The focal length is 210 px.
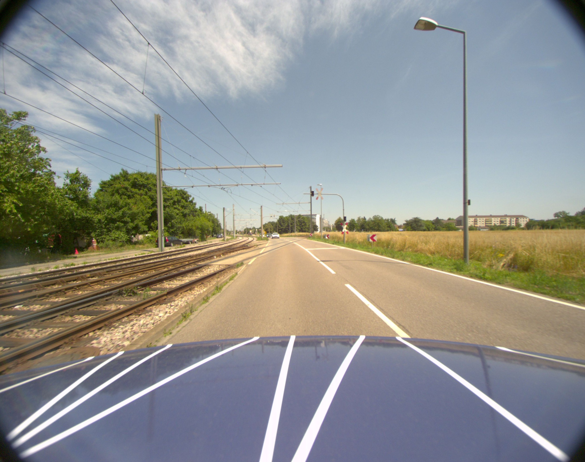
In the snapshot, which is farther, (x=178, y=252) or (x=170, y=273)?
(x=178, y=252)

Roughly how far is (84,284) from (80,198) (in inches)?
764

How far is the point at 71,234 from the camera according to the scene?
21.0 metres

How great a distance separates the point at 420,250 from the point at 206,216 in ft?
181

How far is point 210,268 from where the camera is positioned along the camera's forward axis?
32.0ft

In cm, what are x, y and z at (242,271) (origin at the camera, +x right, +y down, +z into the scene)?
(-215, 163, 865)

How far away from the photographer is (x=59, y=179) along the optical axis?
14.6m

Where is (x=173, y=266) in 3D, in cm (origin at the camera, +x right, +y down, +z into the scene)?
(-618, 171, 1054)

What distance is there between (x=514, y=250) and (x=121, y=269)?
16617 mm

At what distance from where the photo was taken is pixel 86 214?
20.7 m

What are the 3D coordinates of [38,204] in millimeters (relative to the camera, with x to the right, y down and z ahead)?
(-16488, -1862, 13253)

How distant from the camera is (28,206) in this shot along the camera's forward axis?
1306cm

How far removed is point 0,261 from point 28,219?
3.20m

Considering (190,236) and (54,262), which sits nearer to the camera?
(54,262)

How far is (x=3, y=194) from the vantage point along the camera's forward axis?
1231 cm

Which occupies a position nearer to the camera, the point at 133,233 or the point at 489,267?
the point at 489,267

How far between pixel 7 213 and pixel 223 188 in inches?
498

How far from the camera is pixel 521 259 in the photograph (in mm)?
6448

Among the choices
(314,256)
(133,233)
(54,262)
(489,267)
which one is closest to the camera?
(489,267)

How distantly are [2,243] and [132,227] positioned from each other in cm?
1279

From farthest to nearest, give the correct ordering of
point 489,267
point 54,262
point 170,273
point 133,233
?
point 133,233 → point 54,262 → point 170,273 → point 489,267

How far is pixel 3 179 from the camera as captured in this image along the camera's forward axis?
11135 millimetres

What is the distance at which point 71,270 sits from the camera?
33.7 ft
